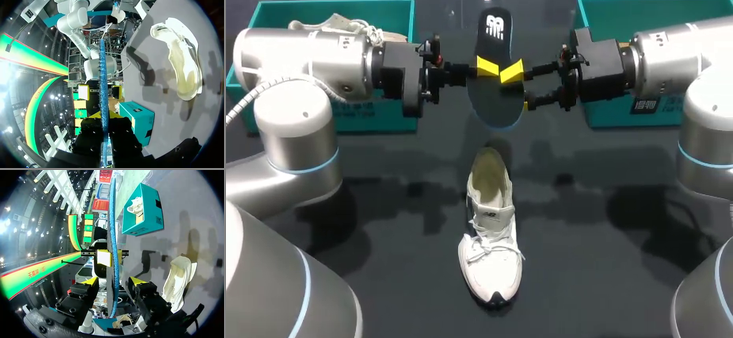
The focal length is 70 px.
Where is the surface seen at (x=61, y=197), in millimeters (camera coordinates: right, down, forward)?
(-4813, -4905, 4147)

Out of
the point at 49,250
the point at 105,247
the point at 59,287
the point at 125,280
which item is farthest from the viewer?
the point at 59,287

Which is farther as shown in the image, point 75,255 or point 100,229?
point 75,255

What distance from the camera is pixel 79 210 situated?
6.92 m

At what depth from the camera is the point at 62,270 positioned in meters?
6.42

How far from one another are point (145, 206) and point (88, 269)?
21.378 ft

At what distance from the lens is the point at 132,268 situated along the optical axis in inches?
27.77

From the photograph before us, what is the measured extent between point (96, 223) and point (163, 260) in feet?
25.77

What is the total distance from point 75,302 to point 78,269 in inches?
323.80

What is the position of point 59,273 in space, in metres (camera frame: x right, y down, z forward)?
(-5.658, 2.453, 6.019)

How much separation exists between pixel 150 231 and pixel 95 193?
351.25 inches

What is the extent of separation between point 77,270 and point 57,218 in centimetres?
566.5

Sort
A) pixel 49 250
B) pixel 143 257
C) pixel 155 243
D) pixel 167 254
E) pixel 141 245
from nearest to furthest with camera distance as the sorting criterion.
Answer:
pixel 167 254
pixel 155 243
pixel 143 257
pixel 141 245
pixel 49 250

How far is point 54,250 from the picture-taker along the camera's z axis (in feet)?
17.66

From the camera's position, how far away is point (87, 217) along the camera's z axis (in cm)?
711.5

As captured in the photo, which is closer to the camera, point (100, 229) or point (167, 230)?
point (167, 230)

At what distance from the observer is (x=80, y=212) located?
22.869ft

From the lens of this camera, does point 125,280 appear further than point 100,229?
No

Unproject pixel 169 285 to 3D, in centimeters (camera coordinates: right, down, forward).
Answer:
(21.1, 13.5, 19.7)

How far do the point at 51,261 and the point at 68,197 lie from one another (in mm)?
6227

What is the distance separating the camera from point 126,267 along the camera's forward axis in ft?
2.82

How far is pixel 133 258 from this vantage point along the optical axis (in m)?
0.70

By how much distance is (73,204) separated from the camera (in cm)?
592.7
